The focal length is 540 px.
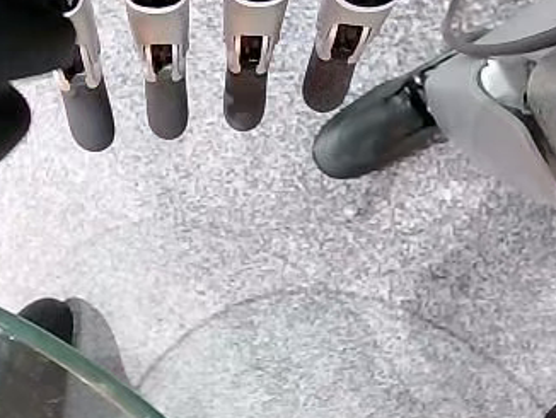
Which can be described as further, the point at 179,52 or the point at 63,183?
the point at 63,183

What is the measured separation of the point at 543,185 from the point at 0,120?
0.231 metres

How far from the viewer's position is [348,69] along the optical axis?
0.517 ft

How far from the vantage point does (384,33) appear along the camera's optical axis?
56.6 centimetres

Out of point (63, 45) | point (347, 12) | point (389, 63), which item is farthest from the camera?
point (389, 63)

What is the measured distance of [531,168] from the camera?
0.243m

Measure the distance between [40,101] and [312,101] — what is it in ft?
1.836

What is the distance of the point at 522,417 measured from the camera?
60.3cm

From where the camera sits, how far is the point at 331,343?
62.2 cm

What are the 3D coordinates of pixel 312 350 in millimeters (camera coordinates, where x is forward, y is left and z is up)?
(627, -40, -164)

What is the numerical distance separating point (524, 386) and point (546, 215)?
0.180 metres

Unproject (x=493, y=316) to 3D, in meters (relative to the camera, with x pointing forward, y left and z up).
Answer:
(0.590, -0.218, -0.112)

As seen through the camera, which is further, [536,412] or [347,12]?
[536,412]

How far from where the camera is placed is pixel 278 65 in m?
0.590

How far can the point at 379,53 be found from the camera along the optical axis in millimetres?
570

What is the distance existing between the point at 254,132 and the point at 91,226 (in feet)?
0.781

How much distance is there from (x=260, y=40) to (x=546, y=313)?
53.8cm

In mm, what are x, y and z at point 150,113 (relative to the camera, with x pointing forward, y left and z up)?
(166, 39, 30)

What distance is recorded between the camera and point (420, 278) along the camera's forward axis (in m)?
0.595

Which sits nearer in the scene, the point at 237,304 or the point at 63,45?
the point at 63,45

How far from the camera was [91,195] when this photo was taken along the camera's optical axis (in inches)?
25.35

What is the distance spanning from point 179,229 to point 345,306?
0.684 feet

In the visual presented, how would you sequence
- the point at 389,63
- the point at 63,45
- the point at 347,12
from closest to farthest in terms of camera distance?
1. the point at 63,45
2. the point at 347,12
3. the point at 389,63
